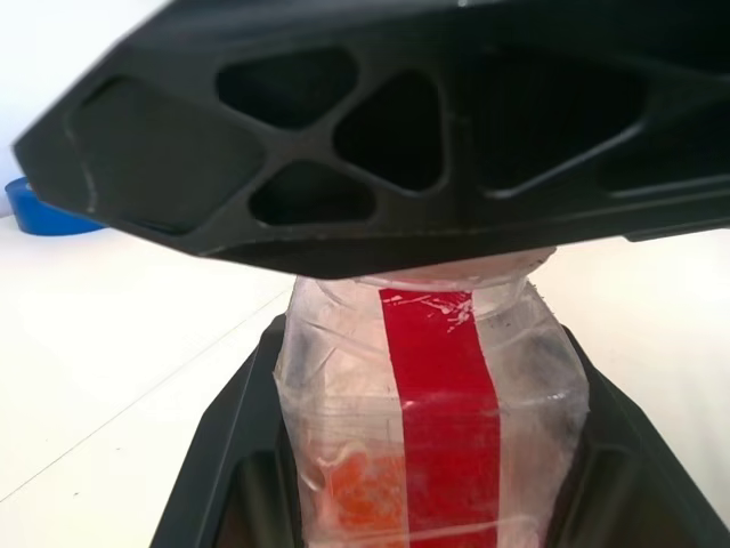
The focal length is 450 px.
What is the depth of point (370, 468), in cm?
6.0
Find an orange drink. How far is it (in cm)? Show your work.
Pixel: (359, 498)
Edges: (287, 427), (588, 393)
Size in pixels = sqrt((588 - 287)**2 + (427 - 393)**2) = 303 px
Physical size ~ 4.2 cm
Distance = focal length * physical size / size in pixels = 450 * 4.2 / 303 = 6.2 cm
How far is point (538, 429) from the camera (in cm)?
5.9
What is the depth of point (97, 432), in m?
0.24
